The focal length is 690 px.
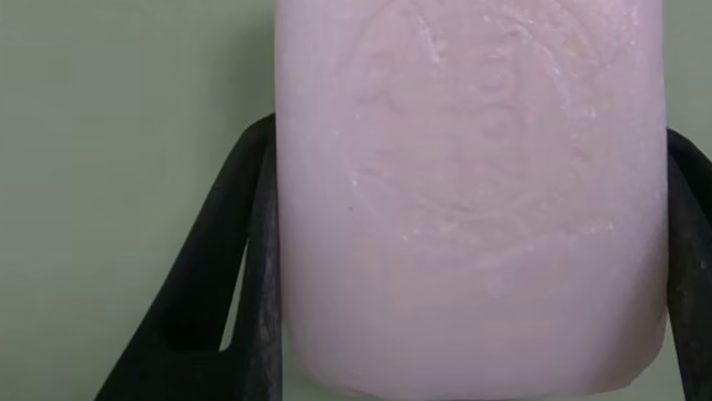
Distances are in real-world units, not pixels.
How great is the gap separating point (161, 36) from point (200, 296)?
0.087 metres

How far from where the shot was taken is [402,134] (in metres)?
0.105

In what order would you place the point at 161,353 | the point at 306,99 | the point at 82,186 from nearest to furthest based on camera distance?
the point at 161,353, the point at 306,99, the point at 82,186

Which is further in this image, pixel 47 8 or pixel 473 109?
pixel 47 8

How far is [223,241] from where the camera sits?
0.103m

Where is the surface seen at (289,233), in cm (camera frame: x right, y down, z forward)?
(-1.0, 0.5, 11.0)

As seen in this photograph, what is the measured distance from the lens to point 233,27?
6.36 inches

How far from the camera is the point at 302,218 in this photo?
0.108m

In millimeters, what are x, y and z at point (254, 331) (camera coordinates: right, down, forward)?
(-13, 16, 90)

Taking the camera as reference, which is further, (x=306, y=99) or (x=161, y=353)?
(x=306, y=99)

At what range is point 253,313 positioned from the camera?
3.62 inches

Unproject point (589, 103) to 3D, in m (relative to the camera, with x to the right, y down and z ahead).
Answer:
(0.036, -0.015, 0.102)

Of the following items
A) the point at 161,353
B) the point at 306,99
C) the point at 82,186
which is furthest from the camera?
the point at 82,186

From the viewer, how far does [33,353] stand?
16.7 cm

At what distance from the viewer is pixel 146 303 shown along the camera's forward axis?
0.164 meters

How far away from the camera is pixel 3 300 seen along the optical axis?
167mm

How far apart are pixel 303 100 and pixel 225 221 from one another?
22 millimetres

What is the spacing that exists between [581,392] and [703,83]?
3.33 inches

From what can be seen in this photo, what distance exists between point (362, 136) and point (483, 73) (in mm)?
21

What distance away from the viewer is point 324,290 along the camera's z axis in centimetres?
10.8

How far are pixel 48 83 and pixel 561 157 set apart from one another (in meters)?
0.122

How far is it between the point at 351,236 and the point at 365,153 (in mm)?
13

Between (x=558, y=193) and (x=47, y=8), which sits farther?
(x=47, y=8)
